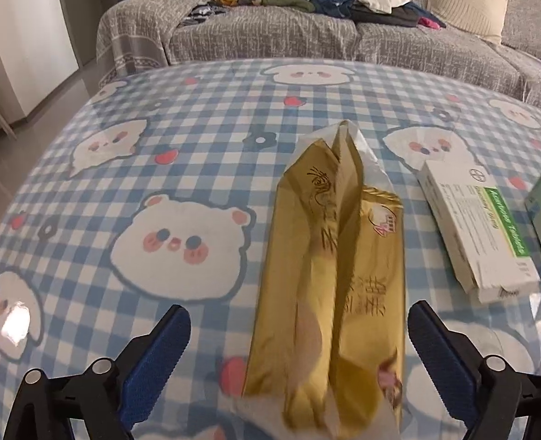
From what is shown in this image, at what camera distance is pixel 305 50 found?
75.8 centimetres

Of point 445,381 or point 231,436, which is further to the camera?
point 231,436

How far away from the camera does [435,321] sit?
0.08 meters

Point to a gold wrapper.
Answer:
[338,270]

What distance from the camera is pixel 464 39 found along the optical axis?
0.75 meters

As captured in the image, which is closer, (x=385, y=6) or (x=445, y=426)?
(x=445, y=426)

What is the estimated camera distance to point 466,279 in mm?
133

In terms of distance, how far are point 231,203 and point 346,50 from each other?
0.78 metres

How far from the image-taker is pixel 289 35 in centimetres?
73.4

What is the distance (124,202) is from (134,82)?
27.5 centimetres

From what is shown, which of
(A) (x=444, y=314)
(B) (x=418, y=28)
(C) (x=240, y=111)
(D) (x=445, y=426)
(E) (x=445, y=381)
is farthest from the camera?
(B) (x=418, y=28)

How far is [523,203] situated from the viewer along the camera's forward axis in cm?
18.5

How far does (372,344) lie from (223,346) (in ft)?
0.25

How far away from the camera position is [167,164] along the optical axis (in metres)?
0.23

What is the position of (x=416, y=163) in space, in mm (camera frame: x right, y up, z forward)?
(125, 50, 218)

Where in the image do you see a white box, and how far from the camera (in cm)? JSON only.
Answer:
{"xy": [480, 228], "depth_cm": 14.5}

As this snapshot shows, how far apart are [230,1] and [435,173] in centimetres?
125.1

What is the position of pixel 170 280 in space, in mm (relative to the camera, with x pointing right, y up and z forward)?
(-63, -37, 166)

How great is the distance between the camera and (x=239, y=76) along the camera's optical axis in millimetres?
336
